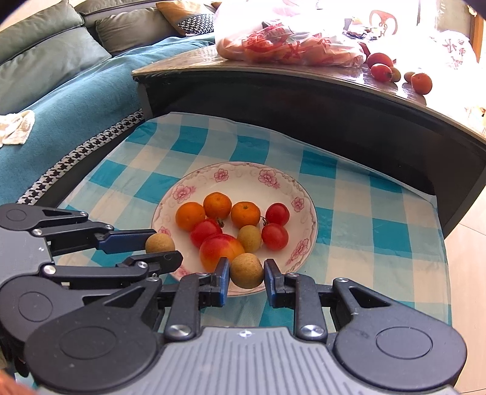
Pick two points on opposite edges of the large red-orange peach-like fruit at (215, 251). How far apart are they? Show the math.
True span ~ 4.0 cm
Endpoints: (200, 259), (238, 240)
Span in pixels = sqrt((238 - 200)**2 + (259 - 240)**2) = 42 px
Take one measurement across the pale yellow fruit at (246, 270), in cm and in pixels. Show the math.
True span ~ 2.3 cm
Endpoints: (246, 252), (246, 288)
Span in pixels = 288 - 252 = 36 px
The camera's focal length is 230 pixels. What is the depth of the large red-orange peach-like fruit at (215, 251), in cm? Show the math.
Distance = focal length * true span / span in pixels = 230 * 4.0 / 42 = 21.9 cm
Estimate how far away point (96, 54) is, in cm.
68.0
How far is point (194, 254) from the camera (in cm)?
24.4
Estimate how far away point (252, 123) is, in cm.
34.5
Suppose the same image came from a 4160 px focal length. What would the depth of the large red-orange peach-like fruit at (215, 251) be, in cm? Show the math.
Distance = focal length * true span / span in pixels = 4160 * 4.0 / 42 = 396.2 cm
